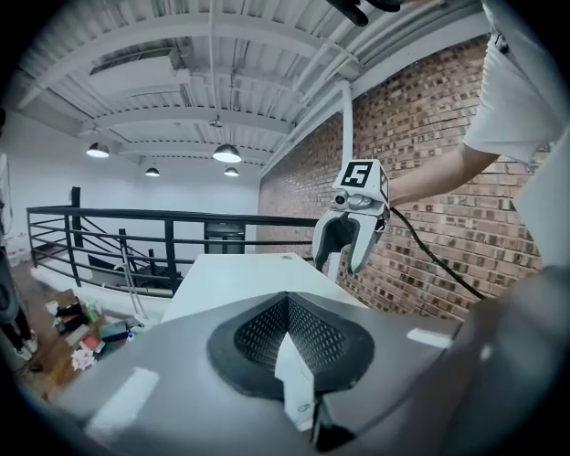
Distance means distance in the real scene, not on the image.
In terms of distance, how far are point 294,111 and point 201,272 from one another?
10.072 ft

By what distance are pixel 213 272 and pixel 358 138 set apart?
163.4 cm

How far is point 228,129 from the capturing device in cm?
303.0

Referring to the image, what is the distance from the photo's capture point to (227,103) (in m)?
2.015

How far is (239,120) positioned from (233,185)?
12.073 feet

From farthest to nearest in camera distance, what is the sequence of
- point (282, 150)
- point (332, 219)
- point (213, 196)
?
point (213, 196) > point (282, 150) > point (332, 219)

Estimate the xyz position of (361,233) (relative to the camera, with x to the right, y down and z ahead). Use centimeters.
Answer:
(11.8, 0.9, 19.8)

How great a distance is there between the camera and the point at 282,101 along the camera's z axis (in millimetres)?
1988

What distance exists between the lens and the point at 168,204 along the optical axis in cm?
479.2

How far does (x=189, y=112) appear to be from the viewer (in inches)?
75.36

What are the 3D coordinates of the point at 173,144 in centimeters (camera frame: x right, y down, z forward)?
(-364.2, -268.6, 334.7)

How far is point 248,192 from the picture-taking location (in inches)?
236.55

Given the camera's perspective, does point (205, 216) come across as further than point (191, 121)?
No

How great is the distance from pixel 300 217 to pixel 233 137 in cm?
326.7

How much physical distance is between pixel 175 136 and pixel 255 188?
3.720m

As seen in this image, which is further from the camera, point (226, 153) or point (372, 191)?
point (226, 153)

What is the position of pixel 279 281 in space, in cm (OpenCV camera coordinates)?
(-2.5, 21.8, 54.6)

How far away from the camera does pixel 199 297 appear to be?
0.376 meters

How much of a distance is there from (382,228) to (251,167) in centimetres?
649.2

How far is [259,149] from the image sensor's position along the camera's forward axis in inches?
171.41

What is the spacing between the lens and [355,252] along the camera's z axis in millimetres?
190

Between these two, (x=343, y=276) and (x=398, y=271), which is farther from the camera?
(x=343, y=276)

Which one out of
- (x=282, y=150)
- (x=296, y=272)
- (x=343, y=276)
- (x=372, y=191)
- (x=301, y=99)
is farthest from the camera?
(x=282, y=150)
